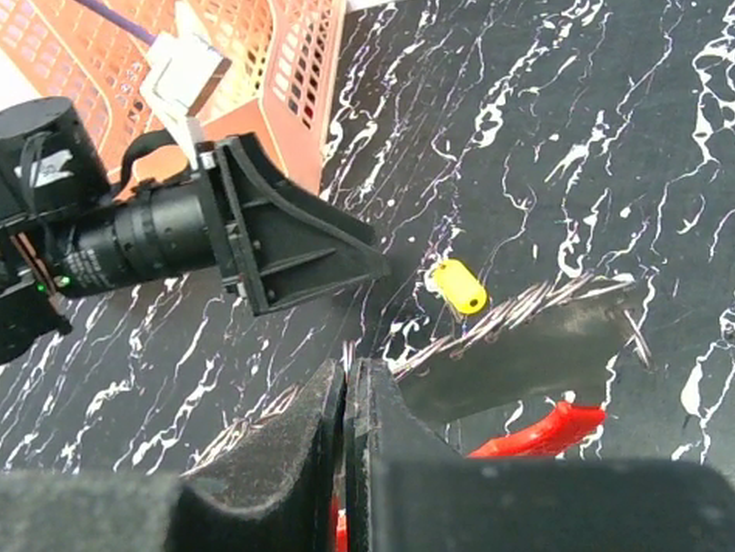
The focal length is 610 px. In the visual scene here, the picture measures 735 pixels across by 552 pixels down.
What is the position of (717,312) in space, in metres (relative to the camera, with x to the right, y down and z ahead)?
(0.182, 0.019, 0.311)

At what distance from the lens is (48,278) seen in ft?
1.19

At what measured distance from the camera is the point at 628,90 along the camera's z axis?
0.42m

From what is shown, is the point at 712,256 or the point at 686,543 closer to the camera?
the point at 686,543

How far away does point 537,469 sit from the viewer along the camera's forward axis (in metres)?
0.03

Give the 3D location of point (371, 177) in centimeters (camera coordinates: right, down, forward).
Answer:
(0.4, -8.4, 52.9)

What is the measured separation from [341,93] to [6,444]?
20.12 inches

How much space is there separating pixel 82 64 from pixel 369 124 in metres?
0.34

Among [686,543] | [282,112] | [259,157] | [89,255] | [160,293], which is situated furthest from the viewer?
[160,293]

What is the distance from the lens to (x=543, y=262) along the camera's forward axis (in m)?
0.39

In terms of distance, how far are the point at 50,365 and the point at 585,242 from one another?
58.7 cm

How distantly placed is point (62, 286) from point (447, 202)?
26.8cm

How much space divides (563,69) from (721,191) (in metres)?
0.17

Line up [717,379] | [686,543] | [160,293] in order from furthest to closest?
[160,293], [717,379], [686,543]

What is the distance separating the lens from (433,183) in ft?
1.58

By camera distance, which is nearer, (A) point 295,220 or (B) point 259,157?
(A) point 295,220

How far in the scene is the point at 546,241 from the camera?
15.50 inches

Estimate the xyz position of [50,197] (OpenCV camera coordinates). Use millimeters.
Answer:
(-171, -42, 334)

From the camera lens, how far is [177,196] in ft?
1.22

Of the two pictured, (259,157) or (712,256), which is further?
(259,157)

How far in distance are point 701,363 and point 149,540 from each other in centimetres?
32.7

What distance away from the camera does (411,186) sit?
0.49m

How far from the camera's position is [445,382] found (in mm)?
382
